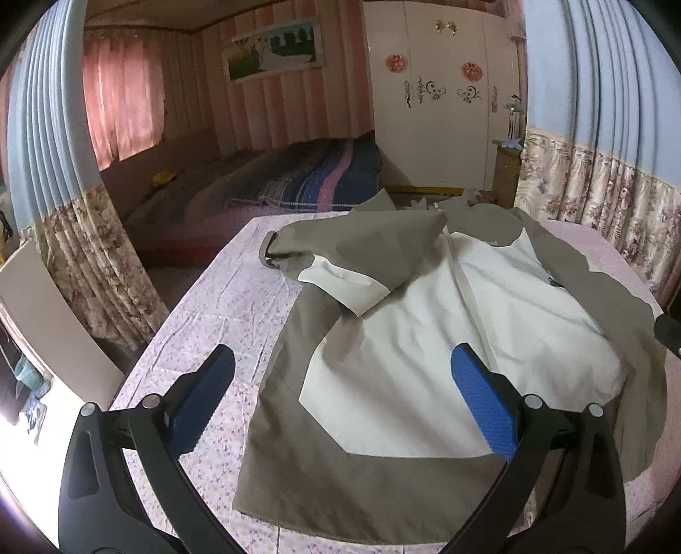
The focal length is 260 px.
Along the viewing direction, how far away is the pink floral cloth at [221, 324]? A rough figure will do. 1 ft.
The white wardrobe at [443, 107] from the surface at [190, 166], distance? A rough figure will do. 9 ft.
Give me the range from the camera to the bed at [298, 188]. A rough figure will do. 5 ft.
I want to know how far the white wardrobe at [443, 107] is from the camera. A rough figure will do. 7 ft.
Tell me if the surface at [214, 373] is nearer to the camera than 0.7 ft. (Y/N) Y.
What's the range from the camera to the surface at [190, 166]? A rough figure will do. 8 ft.
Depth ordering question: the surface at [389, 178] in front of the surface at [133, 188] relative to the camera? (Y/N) N.
